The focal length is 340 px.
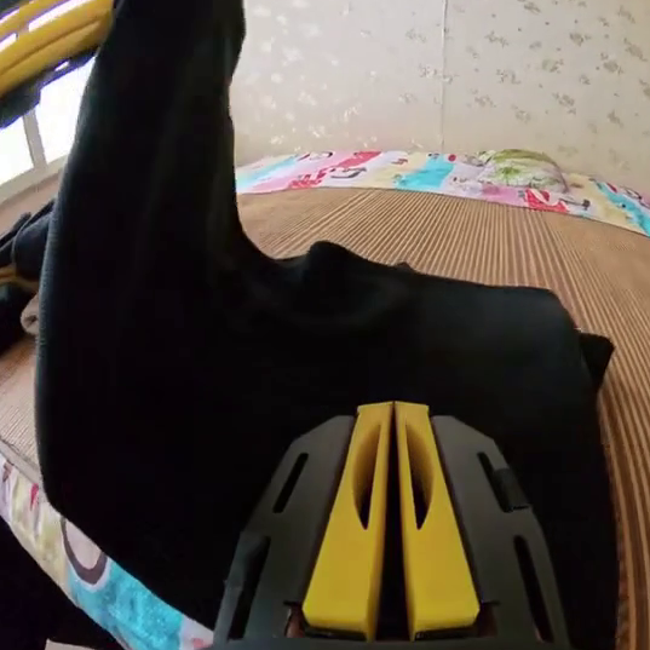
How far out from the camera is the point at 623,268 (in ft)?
1.289

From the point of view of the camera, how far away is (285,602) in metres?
0.051

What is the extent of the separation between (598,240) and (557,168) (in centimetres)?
60.6

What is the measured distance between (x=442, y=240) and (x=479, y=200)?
32.3cm

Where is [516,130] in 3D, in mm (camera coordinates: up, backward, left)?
(802, -1101, -677)

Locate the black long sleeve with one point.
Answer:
(314, 356)

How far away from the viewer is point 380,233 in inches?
20.46

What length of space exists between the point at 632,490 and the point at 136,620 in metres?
0.307

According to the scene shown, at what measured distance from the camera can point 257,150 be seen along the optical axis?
160.7 centimetres

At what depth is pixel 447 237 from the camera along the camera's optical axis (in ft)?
1.610

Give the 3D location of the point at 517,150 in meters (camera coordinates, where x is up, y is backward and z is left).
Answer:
(0.664, -1.033, -0.635)

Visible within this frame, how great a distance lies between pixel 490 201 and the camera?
69.7 cm

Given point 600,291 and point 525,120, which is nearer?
point 600,291

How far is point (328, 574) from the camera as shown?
5.6cm

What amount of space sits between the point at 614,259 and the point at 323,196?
603 mm

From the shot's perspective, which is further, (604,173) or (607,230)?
(604,173)

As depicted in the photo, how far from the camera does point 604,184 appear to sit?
973 millimetres

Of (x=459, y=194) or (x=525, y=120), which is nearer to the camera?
(x=459, y=194)
